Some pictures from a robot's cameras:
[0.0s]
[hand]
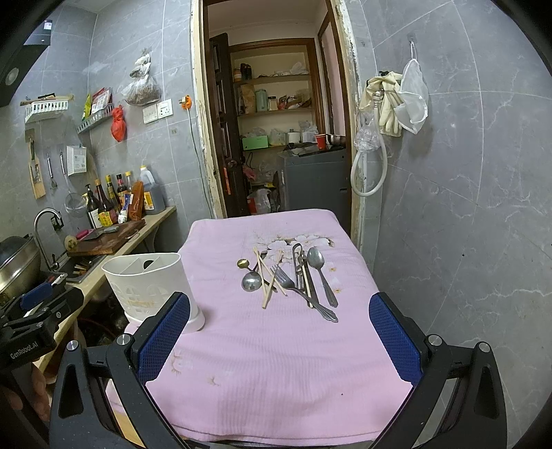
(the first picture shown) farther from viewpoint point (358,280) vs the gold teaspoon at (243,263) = The gold teaspoon at (243,263)
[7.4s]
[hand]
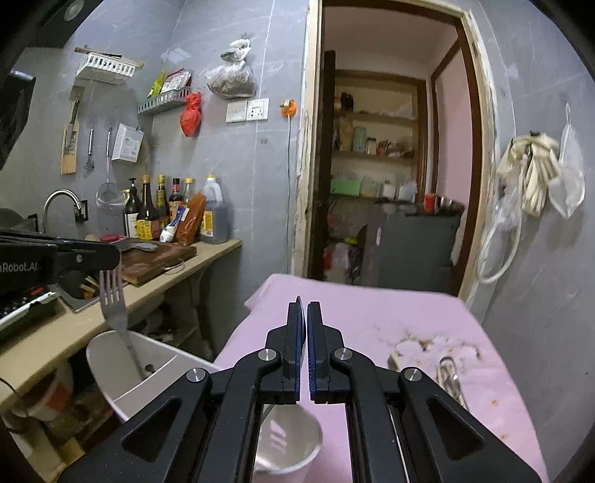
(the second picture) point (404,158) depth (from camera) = 1776 mm
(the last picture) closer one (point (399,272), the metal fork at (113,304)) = The metal fork at (113,304)
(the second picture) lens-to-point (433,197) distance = 1117 mm
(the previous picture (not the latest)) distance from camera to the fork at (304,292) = 392 mm
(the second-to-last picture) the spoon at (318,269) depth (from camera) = 444 mm
